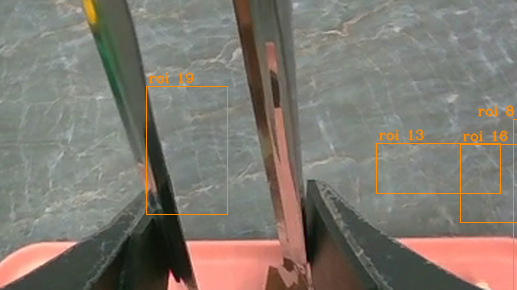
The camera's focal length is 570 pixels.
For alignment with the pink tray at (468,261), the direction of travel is right.
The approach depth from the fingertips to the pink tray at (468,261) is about 5.0 centimeters.
